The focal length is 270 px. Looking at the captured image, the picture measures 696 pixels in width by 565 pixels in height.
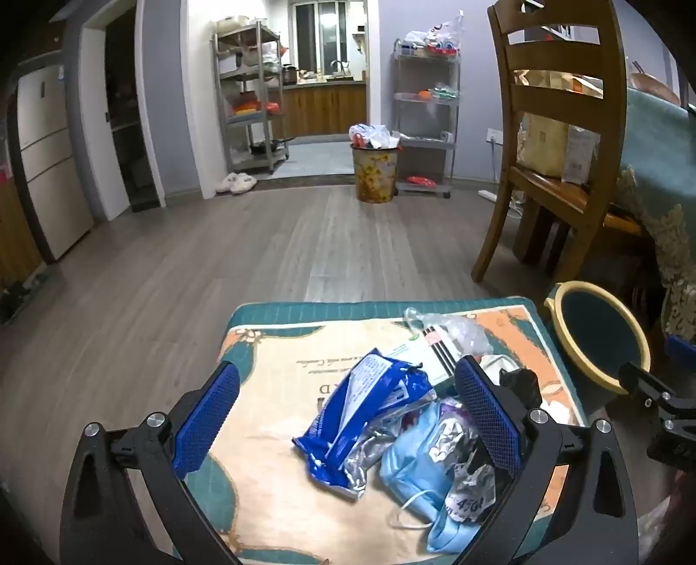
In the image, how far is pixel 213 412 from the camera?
0.267 ft

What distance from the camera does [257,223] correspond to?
1187 millimetres

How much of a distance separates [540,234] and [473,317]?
70.3 centimetres

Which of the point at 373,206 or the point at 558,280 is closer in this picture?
the point at 558,280

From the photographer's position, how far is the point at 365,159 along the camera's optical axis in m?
1.165

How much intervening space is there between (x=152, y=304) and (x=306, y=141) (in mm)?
2806

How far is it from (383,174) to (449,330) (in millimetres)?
1082

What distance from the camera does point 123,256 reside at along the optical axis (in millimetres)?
1067

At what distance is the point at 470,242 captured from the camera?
101.0 centimetres

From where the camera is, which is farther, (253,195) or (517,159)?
(253,195)

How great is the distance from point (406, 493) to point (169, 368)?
2.142 feet

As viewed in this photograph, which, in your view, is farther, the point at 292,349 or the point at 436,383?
the point at 292,349

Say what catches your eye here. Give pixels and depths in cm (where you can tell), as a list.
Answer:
- fridge (48, 157)
- full bin (375, 167): 117.9 cm
- wooden chair (561, 144)

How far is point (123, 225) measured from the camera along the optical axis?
1.441m

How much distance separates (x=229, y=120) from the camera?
1.578 metres

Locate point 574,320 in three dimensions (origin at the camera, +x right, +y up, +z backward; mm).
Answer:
(493, -75, -425)

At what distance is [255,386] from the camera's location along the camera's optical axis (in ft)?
1.007

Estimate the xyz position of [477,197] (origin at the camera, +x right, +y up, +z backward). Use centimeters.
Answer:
(78.1, 53.4, -142.3)
